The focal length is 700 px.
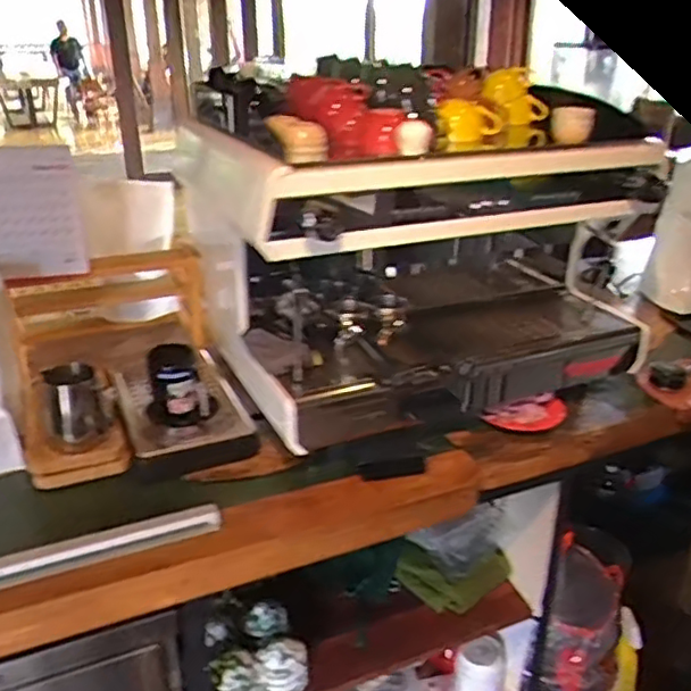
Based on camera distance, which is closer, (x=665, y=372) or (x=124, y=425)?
(x=124, y=425)

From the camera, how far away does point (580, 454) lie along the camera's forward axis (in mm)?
1250

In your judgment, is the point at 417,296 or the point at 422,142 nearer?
the point at 422,142

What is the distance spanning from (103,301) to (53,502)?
49.4 centimetres

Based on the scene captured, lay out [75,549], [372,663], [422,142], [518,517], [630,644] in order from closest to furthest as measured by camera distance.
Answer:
[75,549] → [422,142] → [372,663] → [518,517] → [630,644]

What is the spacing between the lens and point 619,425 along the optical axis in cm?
130.9

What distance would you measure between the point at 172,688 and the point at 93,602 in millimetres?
319

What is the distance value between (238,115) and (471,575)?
99.3 centimetres

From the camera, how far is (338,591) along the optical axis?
53.79 inches

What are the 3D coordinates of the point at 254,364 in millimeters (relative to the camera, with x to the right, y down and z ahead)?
(-143, 29, 1084)

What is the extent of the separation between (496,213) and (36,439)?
78.4 centimetres

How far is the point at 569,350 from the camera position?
4.454ft

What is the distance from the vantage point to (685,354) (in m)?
1.601

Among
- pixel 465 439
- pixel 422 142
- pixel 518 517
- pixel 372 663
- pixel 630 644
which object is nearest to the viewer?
pixel 422 142

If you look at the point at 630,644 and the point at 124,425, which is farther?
the point at 630,644

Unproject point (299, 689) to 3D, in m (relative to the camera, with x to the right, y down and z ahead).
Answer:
(-0.077, 0.577, 1.169)

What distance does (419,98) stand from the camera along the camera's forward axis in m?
1.156

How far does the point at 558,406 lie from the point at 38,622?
0.909 meters

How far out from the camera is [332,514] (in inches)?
40.28

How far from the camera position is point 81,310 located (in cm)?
138.6

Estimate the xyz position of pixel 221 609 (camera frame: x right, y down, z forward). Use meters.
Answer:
(-0.223, 0.474, 1.250)

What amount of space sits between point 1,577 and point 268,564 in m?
0.329

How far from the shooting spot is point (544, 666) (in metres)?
1.611
